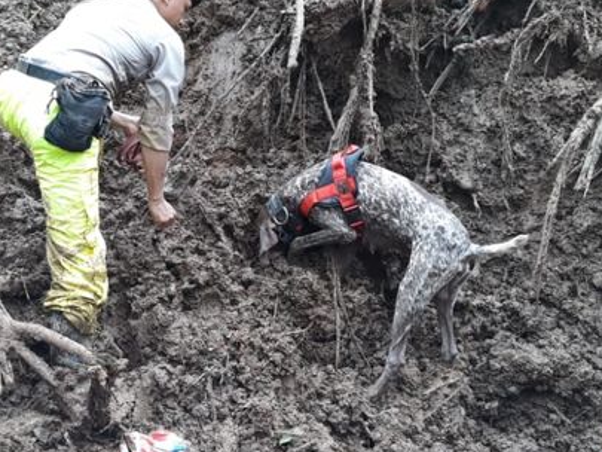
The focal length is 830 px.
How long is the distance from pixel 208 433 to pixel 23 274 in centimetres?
126

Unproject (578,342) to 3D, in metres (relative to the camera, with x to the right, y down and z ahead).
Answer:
(1.52, 0.64, 4.56)

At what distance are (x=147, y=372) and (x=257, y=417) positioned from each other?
570mm

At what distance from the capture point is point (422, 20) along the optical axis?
5.56 meters

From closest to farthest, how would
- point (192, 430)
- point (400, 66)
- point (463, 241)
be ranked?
point (192, 430) < point (463, 241) < point (400, 66)

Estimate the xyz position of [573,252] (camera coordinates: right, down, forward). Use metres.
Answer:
(1.58, 0.15, 4.85)

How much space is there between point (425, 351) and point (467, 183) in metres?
1.14

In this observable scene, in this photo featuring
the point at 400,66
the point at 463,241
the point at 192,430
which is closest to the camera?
the point at 192,430

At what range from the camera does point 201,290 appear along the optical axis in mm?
4354

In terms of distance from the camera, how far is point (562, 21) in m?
5.23

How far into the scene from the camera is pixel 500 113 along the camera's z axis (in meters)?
5.22

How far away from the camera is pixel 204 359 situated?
13.2 ft

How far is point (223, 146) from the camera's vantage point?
5.11 metres

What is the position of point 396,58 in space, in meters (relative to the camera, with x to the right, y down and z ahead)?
(0.62, -1.10, 5.53)

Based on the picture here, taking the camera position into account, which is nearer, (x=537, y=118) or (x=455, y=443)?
(x=455, y=443)

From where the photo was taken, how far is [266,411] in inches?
153

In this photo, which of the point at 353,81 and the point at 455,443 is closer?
the point at 455,443

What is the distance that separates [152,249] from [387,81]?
6.76ft

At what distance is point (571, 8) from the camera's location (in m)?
5.24

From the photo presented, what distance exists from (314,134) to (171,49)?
1.46 m

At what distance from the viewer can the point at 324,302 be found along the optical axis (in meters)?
4.60

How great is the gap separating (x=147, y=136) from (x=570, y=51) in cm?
278

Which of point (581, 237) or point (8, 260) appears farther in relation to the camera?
point (581, 237)
